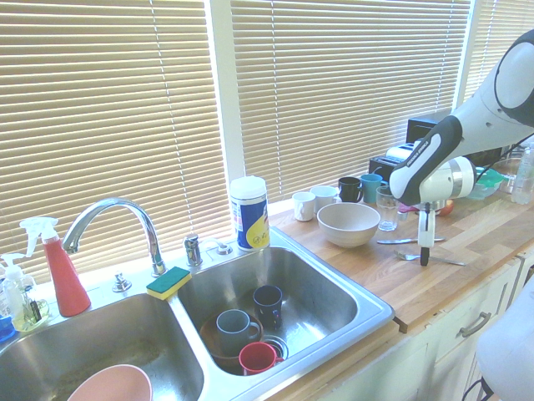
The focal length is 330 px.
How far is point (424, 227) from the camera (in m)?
0.791
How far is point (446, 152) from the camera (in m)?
0.582
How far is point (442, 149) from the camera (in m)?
0.581
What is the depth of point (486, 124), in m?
0.519
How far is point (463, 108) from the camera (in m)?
0.554
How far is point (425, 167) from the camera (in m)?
0.631
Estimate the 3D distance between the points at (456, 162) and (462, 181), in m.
0.044
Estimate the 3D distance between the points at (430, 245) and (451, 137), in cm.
32.9
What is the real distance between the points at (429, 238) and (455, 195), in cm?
13.1
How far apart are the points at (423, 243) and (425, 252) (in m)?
0.088
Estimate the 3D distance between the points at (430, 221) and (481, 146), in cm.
27.5
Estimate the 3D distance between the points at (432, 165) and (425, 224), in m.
0.212
